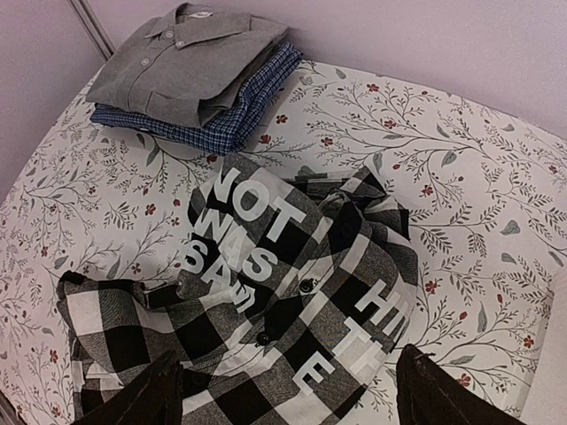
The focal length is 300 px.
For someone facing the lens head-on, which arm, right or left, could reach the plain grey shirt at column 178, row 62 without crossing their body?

Right.

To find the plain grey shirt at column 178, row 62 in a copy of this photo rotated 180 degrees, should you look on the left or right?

Right.

